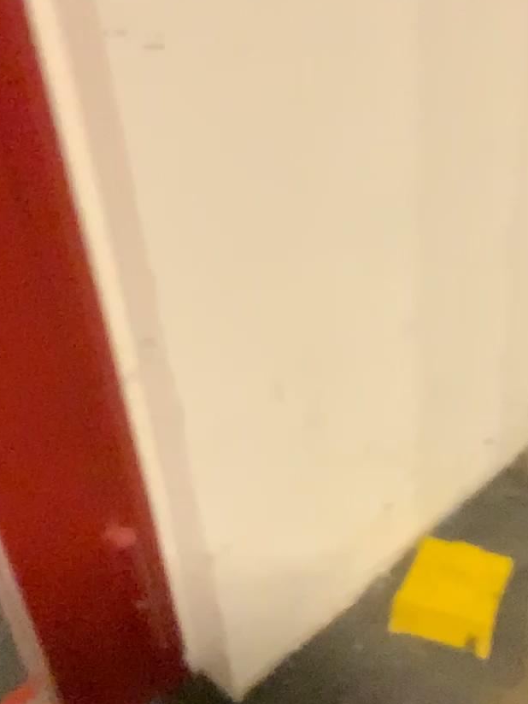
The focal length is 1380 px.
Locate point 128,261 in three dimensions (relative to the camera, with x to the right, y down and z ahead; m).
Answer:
(-0.09, -0.06, 0.96)

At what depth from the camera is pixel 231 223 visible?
98cm

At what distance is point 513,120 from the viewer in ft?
3.82

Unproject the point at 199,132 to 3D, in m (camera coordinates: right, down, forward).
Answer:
(-0.04, -0.14, 0.91)

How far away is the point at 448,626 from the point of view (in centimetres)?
140

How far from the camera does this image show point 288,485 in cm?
124

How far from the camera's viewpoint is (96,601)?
122 cm

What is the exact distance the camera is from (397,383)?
4.19ft

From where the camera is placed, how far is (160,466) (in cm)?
114

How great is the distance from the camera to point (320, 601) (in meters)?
1.42

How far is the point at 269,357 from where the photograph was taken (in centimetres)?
110
